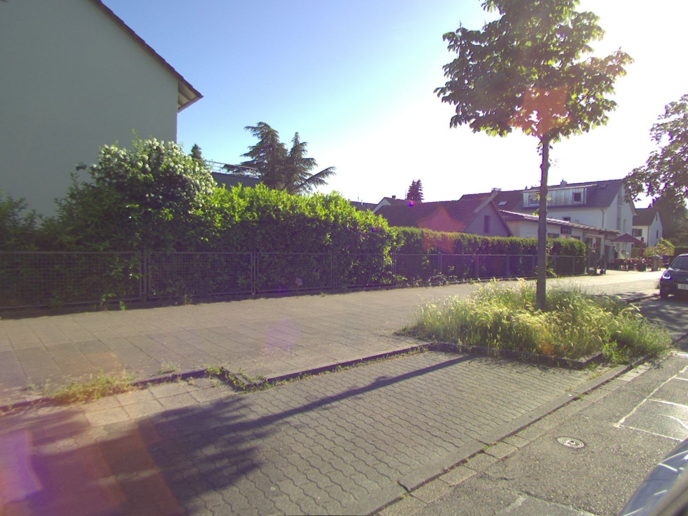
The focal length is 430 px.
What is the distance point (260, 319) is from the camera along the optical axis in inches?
289

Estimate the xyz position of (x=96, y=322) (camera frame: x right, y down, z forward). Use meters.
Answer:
(-3.89, 0.98, 6.60)

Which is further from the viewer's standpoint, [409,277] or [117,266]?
[409,277]

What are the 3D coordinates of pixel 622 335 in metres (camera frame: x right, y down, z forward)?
(4.47, 1.19, 7.02)

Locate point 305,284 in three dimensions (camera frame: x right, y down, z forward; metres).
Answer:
(-1.02, 0.67, 11.18)

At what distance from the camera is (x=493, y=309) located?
7080mm

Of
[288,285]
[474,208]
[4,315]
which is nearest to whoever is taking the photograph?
[4,315]

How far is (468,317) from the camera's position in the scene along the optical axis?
6.92 meters

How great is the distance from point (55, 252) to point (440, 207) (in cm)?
2422

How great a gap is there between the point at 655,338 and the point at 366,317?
14.9ft

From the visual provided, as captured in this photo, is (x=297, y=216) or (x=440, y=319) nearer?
(x=440, y=319)

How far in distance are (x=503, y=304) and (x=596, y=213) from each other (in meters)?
49.9

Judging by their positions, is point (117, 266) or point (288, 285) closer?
point (117, 266)

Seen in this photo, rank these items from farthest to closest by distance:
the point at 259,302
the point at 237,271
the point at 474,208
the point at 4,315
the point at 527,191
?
the point at 527,191 → the point at 474,208 → the point at 237,271 → the point at 259,302 → the point at 4,315

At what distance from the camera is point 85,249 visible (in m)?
7.70

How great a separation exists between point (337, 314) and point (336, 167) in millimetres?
44190

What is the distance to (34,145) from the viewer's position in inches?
425

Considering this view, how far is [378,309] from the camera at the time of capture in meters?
8.88

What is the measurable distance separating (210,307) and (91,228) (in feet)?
8.62

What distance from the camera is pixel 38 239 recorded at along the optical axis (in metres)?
7.29

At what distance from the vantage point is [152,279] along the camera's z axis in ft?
27.6

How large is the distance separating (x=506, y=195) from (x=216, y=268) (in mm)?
58587

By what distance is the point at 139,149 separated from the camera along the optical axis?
8.55 metres
